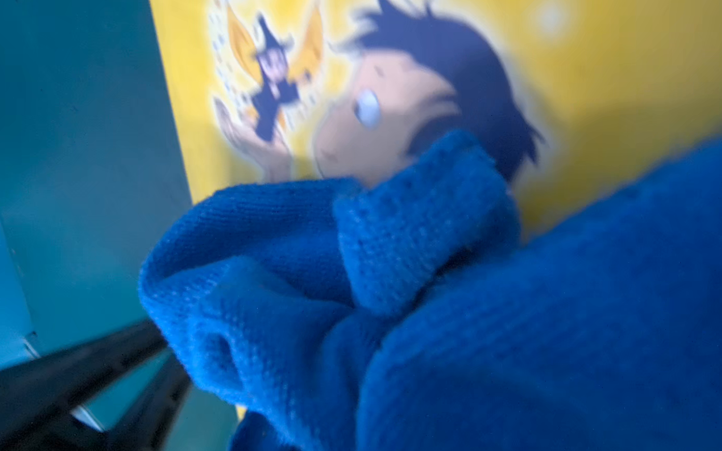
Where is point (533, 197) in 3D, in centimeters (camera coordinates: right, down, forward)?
(3.6, -0.6, 7.2)

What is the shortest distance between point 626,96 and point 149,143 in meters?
0.164

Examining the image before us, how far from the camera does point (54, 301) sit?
0.299 m

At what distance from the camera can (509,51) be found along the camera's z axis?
0.065 meters

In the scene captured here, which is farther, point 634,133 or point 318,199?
point 318,199

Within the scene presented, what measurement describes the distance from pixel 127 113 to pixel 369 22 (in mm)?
125

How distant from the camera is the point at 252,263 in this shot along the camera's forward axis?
88 millimetres

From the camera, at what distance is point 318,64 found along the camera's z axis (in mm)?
91

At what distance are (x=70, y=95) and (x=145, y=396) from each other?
0.463 feet

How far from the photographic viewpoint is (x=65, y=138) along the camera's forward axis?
7.48 inches

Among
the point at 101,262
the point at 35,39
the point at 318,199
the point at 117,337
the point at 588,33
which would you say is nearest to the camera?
the point at 588,33

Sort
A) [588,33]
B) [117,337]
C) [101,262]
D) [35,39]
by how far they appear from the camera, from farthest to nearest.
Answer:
[101,262] > [35,39] > [117,337] > [588,33]

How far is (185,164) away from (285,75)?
0.065 meters

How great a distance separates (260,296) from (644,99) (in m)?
0.082

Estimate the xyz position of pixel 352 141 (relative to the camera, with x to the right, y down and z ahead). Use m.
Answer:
(-0.002, -0.022, 0.093)

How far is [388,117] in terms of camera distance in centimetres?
8.5

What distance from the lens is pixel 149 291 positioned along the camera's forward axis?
0.300 feet

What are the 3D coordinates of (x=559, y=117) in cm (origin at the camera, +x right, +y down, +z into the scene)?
(3.8, -1.9, 6.5)

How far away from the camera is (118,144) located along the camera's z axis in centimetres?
16.3

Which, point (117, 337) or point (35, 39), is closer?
point (117, 337)

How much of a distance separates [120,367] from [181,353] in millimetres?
45

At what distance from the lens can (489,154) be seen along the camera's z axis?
0.241 feet

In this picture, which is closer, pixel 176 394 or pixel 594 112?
pixel 594 112
